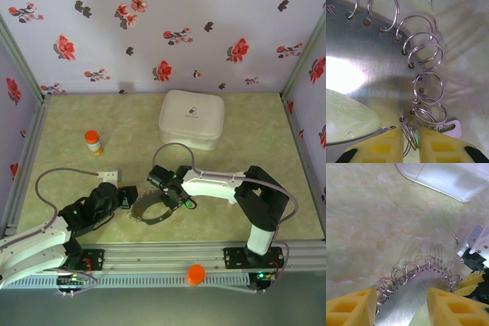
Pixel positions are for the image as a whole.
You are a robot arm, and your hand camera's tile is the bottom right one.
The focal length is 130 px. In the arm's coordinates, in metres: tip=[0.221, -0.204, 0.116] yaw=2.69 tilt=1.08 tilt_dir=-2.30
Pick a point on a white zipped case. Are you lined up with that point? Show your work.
White zipped case: pixel (451, 178)
Going straight down, the gripper lands at: (366, 299)
Gap right in the image ≈ 0.148 m
Gap up in the image ≈ 0.272 m
Image right, in the arm's axes = (cos(yaw), sin(yaw)) = (cos(2.69), sin(2.69)) = (-0.900, 0.436)
Image up, in the arm's axes = (-sin(yaw), cos(yaw)) = (-0.436, -0.900)
Move = gap right × image right + gap up × image up = 0.148 × (-0.900, 0.436) + 0.272 × (-0.436, -0.900) = (-0.252, -0.180) m
New position = tip + move = (0.221, -0.204) + (-0.252, -0.180) = (-0.031, -0.384) m
Length of the move = √((-0.252)² + (-0.180)²) = 0.310 m
Lined up (within 0.02 m)? 0.310 ≥ 0.02, so no
